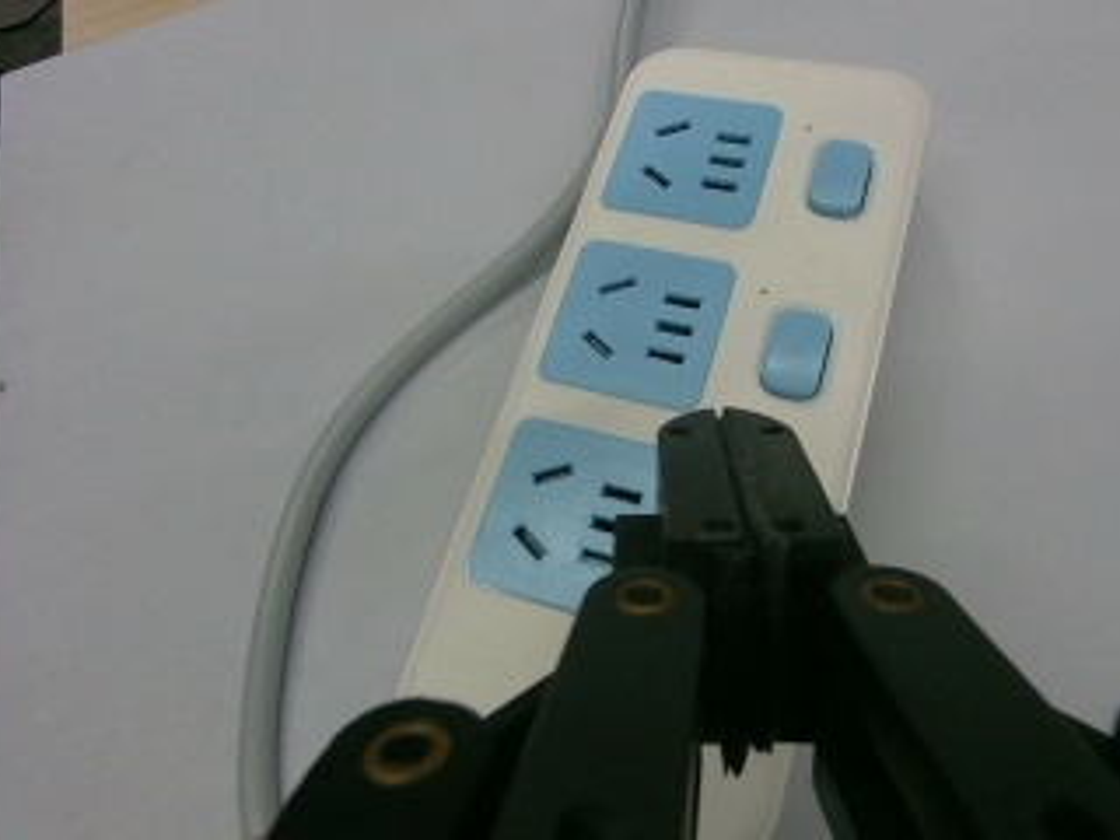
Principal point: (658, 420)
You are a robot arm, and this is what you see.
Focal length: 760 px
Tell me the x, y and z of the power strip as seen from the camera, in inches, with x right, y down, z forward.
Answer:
(0.6, -1.2, 6.2)
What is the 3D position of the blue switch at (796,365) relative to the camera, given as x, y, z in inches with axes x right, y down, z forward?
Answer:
(1.0, -0.4, 5.8)
